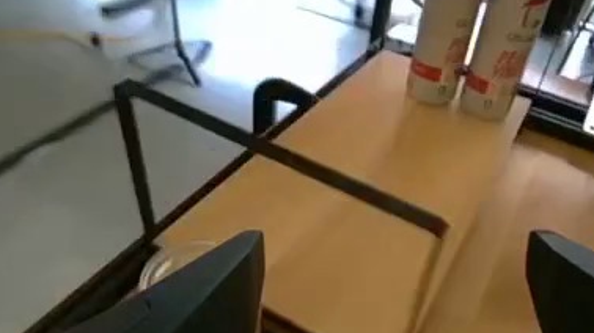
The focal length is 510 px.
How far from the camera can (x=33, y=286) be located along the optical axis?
144.6 cm

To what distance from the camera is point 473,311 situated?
0.401 m

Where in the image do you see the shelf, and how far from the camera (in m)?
(365, 244), 0.392 m

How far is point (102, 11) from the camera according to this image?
2768 millimetres

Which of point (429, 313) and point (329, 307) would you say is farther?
point (429, 313)

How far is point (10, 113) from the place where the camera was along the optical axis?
2.061 m

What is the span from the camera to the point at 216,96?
2268mm

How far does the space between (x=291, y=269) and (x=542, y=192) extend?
307 mm

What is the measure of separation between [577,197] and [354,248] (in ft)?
0.944

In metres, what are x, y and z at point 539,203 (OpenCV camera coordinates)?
(0.252, 0.038, 0.505)

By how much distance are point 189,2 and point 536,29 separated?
282.3 centimetres

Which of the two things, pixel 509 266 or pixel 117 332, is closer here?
pixel 117 332

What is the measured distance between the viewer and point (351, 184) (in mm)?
240

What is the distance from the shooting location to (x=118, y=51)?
249.4 centimetres

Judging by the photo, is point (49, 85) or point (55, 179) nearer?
point (55, 179)

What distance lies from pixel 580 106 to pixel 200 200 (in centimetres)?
49.3

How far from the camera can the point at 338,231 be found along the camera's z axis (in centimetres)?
40.1

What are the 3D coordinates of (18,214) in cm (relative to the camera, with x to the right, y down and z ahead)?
(-85.5, 14.8, 165.2)
